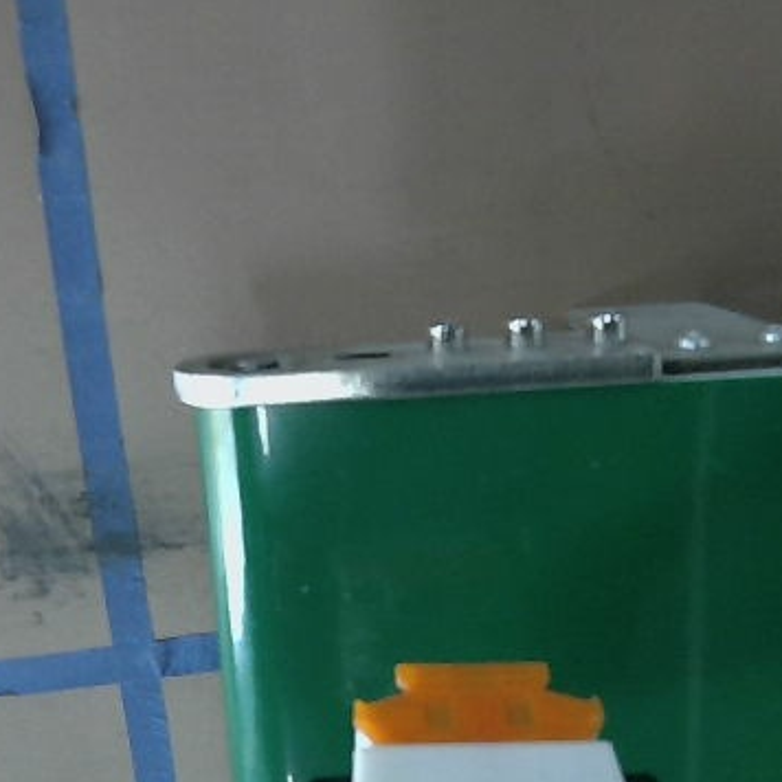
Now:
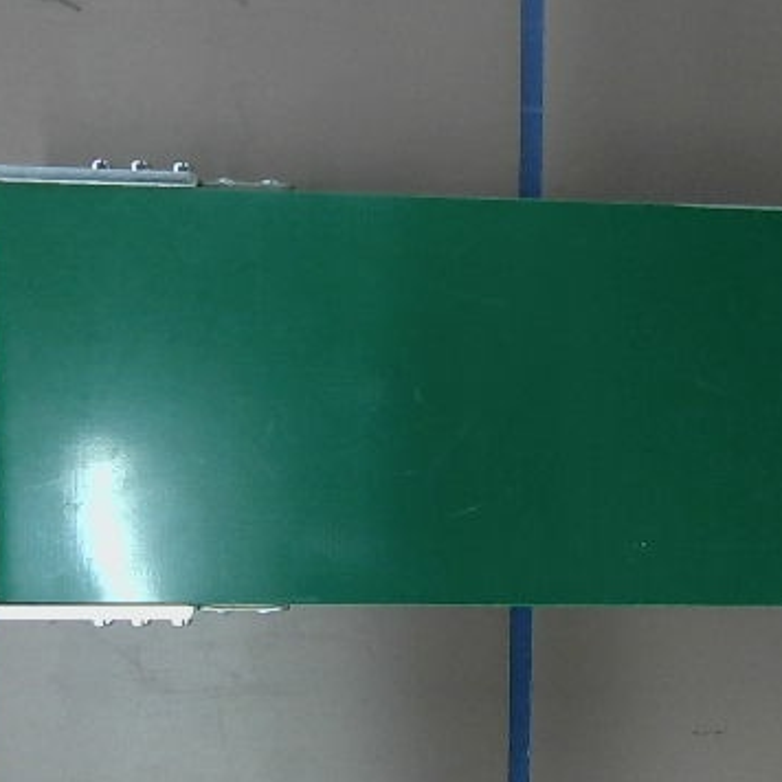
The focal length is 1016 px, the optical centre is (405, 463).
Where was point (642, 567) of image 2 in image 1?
out of view
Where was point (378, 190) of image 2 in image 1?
out of view
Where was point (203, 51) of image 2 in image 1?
[526, 22]
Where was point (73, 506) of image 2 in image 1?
out of view
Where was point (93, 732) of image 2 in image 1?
out of view
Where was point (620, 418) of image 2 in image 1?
out of view
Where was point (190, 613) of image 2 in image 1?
out of view
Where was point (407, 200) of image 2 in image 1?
out of view
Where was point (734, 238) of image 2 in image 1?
out of view
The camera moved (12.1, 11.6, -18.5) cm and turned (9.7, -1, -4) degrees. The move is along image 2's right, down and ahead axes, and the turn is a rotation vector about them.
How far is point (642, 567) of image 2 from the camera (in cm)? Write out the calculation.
In image 1: out of view, so can't triangulate
Estimated depth ≈ 38.3 cm
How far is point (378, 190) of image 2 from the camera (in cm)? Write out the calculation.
In image 1: out of view, so can't triangulate
Estimated depth ≈ 43.3 cm
